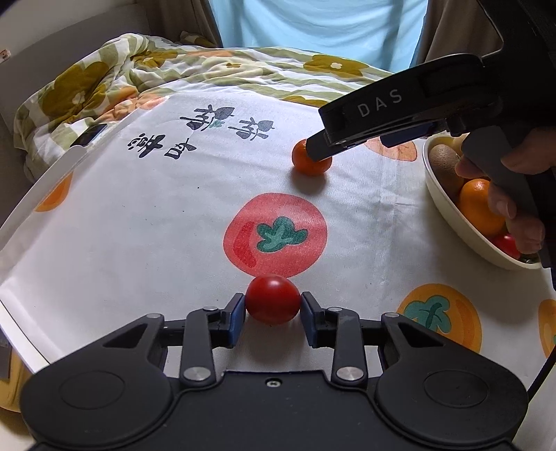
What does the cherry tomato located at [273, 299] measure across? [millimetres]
31 millimetres
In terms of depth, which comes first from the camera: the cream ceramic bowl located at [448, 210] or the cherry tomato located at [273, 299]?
the cherry tomato
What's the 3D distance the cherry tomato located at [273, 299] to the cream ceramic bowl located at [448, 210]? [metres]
0.173 metres
